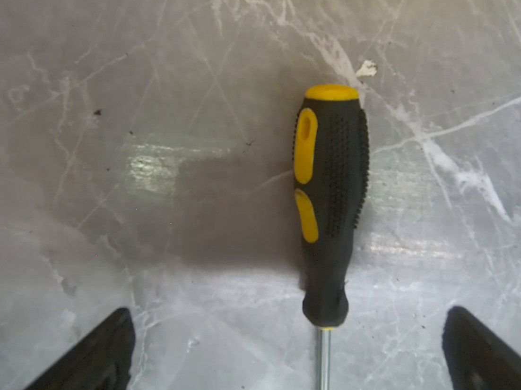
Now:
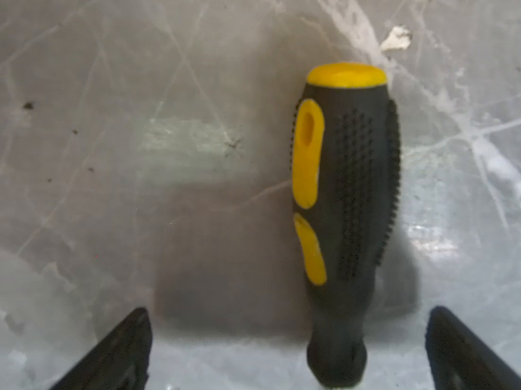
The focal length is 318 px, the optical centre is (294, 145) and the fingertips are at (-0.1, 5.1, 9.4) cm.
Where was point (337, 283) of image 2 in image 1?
[326, 239]
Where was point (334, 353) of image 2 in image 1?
[323, 298]
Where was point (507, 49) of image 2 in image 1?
[444, 77]
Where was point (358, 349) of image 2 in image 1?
[341, 297]
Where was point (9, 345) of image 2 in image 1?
[62, 306]
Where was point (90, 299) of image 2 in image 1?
[132, 265]
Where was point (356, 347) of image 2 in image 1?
[340, 295]
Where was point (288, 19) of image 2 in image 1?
[291, 54]
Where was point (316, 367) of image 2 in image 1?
[310, 312]
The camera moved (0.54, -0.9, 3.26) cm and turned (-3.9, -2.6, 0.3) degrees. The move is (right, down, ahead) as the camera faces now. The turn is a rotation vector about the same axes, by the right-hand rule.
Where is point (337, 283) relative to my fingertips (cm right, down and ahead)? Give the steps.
In image 1: (326, 239)
Lens distortion: small
Without the rotation = (326, 239) rotated by (3.9, 2.6, -0.3) degrees = (340, 216)
Shift in y = 216 - 283 = -67 px
Pixels from centre = 216 - 145 = 71 px
Depth = (focal length * move down - pixels from centre * move ahead) / shift = (318 * (-0.9) - 71 * 3.26) / (-67) = (-286.2 - 231.46) / (-67) = -517.66 / (-67) = 7.7 cm
Right of the camera: about 1.0 cm
Down from the camera: about 3.1 cm
Offset = (right, down, depth) - fingertips = (1.0, 3.1, 7.7) - (-0.1, 5.1, 9.4) = (1.1, -2.0, -1.7) cm
Between the fingers? no
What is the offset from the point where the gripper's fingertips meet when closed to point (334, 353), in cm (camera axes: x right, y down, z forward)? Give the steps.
In image 1: (323, 298)
Lens distortion: small
Without the rotation = (323, 298) rotated by (3.9, 2.6, -0.3) degrees = (337, 273)
Shift in y = 273 - 353 = -80 px
Pixels from centre = 273 - 145 = 128 px
Depth = (focal length * move down - pixels from centre * move ahead) / shift = (318 * (-0.9) - 128 * 3.26) / (-80) = (-286.2 - 417.28) / (-80) = -703.48 / (-80) = 8.8 cm
Right of the camera: about 1.1 cm
Down from the camera: about 5.4 cm
Offset = (right, down, depth) - fingertips = (1.1, 5.4, 8.8) - (-0.1, 5.1, 9.4) = (1.2, 0.3, -0.6) cm
Between the fingers? yes
